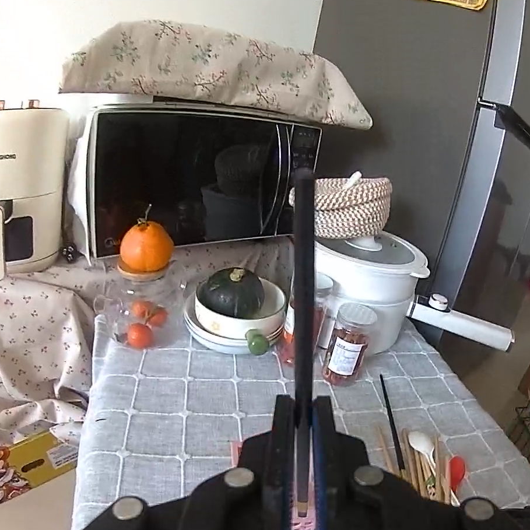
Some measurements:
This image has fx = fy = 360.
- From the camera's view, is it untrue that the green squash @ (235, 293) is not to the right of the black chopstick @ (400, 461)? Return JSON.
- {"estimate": "no"}
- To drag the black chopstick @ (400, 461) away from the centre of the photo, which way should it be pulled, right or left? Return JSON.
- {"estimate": "right"}
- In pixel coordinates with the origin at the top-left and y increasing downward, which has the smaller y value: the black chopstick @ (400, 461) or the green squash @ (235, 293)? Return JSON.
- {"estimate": "the green squash"}
